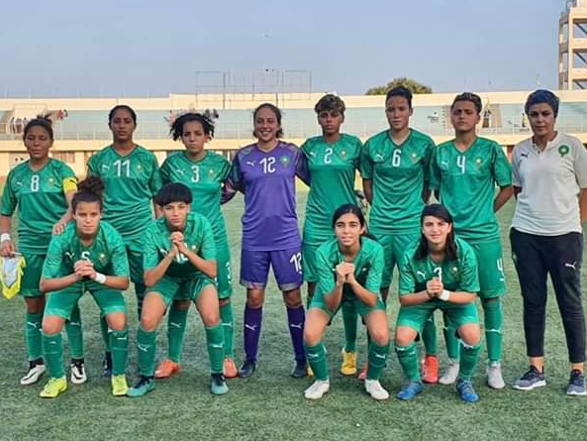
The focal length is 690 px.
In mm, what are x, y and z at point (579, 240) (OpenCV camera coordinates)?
(1725, 120, 4179)

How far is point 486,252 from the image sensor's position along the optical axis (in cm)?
437

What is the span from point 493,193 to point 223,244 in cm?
181

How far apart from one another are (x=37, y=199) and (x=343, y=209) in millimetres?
2008

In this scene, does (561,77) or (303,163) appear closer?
(303,163)

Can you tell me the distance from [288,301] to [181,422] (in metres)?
1.26

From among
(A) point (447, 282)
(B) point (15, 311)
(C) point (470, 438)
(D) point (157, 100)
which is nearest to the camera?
(C) point (470, 438)

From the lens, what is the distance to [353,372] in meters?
4.74

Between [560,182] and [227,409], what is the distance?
7.87ft

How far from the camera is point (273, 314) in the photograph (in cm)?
666

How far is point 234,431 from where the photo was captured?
11.9 feet

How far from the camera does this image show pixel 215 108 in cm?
5442

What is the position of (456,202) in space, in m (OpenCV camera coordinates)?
(1.04, -0.11, 4.41)

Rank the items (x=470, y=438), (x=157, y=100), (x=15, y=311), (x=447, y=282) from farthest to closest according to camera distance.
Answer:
(x=157, y=100)
(x=15, y=311)
(x=447, y=282)
(x=470, y=438)

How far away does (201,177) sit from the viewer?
15.3 feet

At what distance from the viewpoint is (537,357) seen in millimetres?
4384

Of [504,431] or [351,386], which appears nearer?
[504,431]

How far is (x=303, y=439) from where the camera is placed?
139 inches

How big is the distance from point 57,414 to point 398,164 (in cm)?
259

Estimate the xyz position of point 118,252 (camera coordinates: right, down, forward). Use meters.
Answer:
(-1.09, 0.20, 4.30)

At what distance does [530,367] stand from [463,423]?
39.6 inches

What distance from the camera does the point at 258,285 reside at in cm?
473

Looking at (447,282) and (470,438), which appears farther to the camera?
(447,282)
